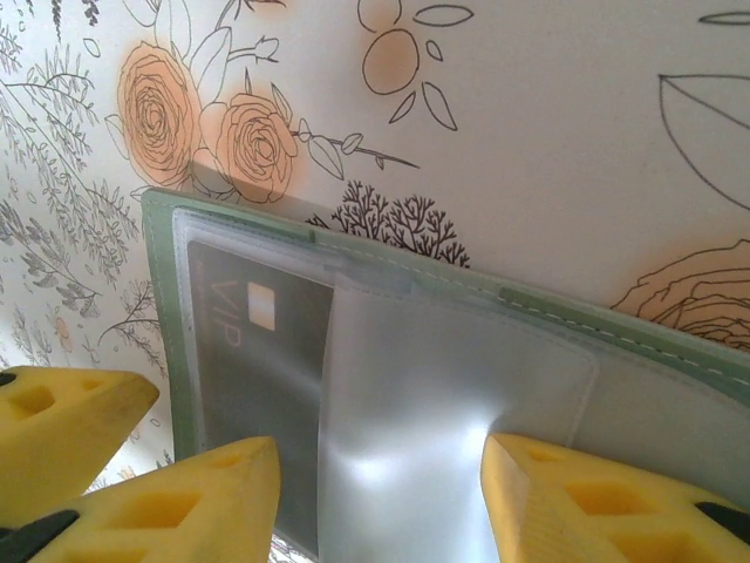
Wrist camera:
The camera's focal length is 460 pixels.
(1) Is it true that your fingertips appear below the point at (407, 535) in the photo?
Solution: no
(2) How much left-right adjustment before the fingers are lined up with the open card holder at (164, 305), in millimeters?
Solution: 64 left
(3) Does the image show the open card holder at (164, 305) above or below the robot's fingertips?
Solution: above
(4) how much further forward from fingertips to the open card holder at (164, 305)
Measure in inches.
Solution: 2.0
